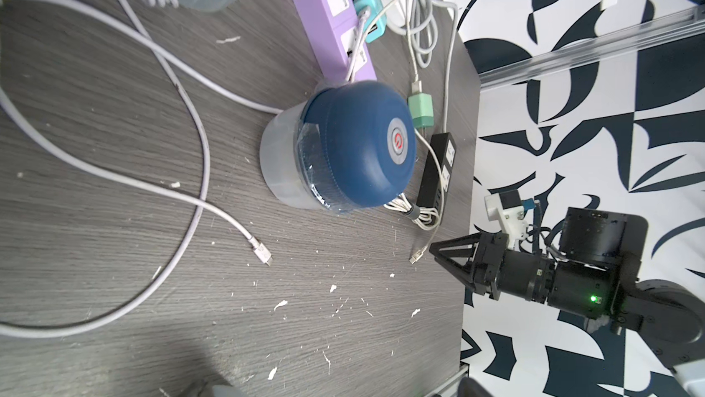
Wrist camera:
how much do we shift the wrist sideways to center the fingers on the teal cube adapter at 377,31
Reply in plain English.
The side offset from the fingertips to the teal cube adapter at 377,31 works out to 5.7 centimetres to the right.

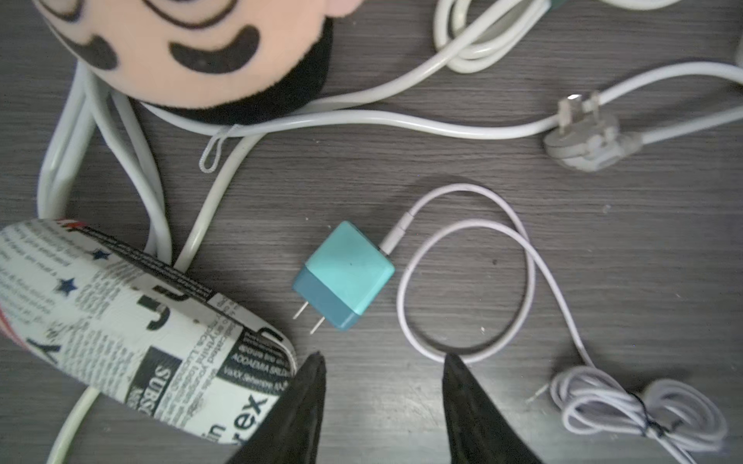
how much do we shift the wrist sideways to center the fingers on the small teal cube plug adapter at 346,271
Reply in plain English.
The side offset from the fingertips to the small teal cube plug adapter at 346,271 works out to 1.7 centimetres to the left.

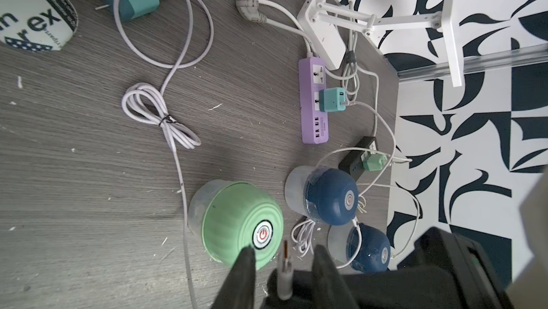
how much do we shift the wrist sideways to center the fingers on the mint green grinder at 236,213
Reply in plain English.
The side offset from the fingertips to the mint green grinder at 236,213 works out to 4.3 centimetres to the left.

